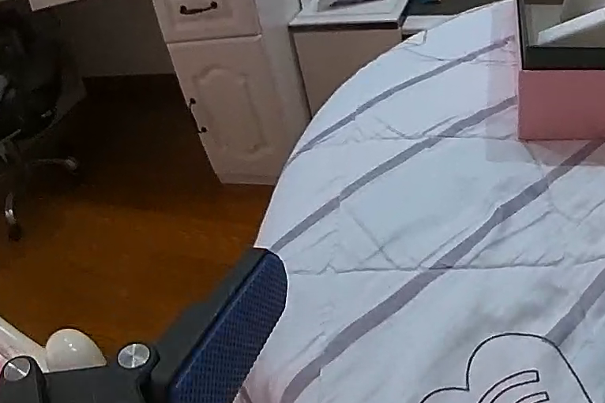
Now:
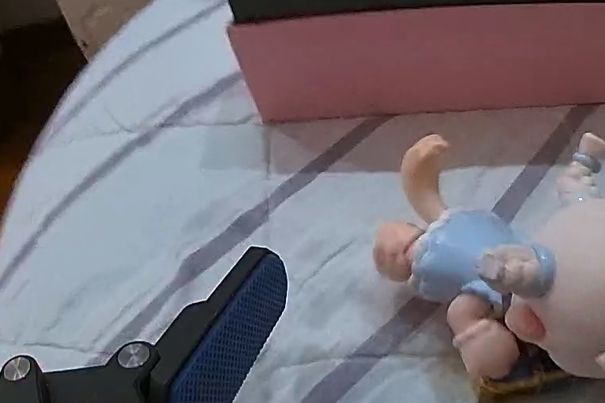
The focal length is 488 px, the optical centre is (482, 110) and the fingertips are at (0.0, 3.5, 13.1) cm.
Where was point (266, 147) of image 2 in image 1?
[530, 152]
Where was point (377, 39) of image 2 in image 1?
out of view
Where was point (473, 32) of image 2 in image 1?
out of view
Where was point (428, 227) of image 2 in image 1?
out of view
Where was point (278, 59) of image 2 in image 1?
[547, 94]
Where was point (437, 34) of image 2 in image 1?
out of view
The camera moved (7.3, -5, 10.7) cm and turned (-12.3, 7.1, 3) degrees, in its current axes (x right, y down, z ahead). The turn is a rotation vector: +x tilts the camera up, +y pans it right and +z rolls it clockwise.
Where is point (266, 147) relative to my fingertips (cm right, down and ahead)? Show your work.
Same point in image 1: (530, 152)
Lens distortion: too large to triangulate
Estimated depth ≈ 16.7 cm
Right of the camera ≈ -8.0 cm
Down from the camera ≈ 1.3 cm
From the fingertips = (right, down, depth) − fingertips = (-8.0, 1.3, 16.7) − (0.0, 3.5, 13.1) = (-8.0, -2.2, 3.6) cm
Would the fingertips close on that exact spot? no
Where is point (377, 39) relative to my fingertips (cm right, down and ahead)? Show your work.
Same point in image 1: out of view, so can't triangulate
Estimated depth ≈ 15.7 cm
Right of the camera ≈ -3.5 cm
Down from the camera ≈ -2.4 cm
From the fingertips = (right, down, depth) − fingertips = (-3.5, -2.4, 15.7) − (0.0, 3.5, 13.1) = (-3.5, -5.9, 2.6) cm
Would the fingertips close on that exact spot? no
